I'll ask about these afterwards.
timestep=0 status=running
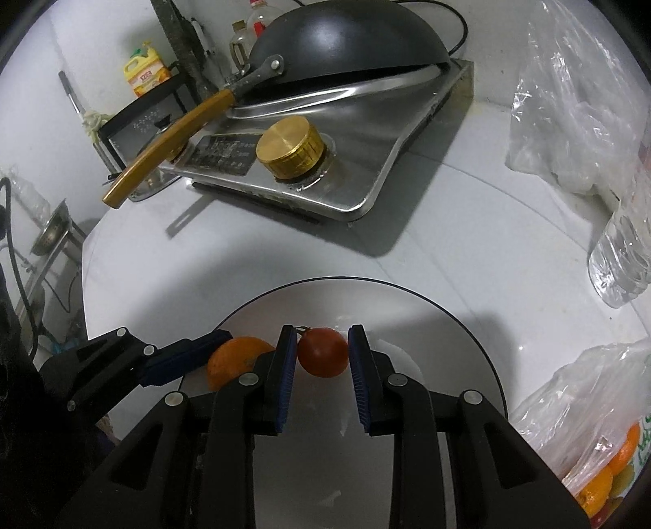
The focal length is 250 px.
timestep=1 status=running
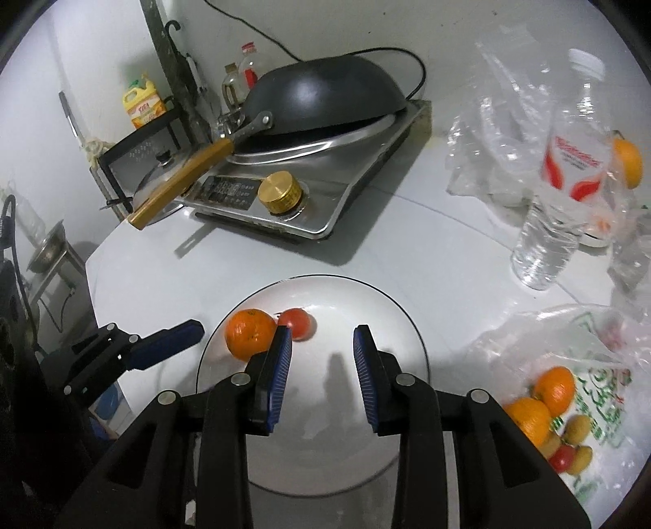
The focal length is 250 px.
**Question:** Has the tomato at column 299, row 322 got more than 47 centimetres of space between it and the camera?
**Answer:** no

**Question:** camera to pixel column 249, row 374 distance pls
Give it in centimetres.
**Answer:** approx. 8.5 centimetres

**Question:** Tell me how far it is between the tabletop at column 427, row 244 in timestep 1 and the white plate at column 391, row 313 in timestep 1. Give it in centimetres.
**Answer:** approx. 11.5 centimetres

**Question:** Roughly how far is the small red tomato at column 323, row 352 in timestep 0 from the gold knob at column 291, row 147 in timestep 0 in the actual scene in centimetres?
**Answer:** approx. 11.0 centimetres

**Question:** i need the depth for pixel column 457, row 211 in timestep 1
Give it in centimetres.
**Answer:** approx. 28.4 centimetres

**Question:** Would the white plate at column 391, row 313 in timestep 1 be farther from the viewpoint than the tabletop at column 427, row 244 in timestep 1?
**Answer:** no

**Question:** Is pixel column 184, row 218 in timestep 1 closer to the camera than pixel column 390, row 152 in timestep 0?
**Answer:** no

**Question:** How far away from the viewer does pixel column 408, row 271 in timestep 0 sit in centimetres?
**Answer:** approx. 16.9 centimetres

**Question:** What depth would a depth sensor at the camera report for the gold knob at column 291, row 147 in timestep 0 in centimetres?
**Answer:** approx. 12.7 centimetres

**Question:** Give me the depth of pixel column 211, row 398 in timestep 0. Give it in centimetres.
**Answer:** approx. 7.2 centimetres

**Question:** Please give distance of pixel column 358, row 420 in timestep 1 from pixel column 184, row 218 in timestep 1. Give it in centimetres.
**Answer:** approx. 45.4 centimetres

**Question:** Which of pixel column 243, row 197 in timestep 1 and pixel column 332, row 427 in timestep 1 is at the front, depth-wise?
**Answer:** pixel column 332, row 427 in timestep 1

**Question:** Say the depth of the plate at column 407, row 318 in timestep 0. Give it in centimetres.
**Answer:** approx. 12.5 centimetres

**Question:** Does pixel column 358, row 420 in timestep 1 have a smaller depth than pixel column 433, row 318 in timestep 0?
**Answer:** no

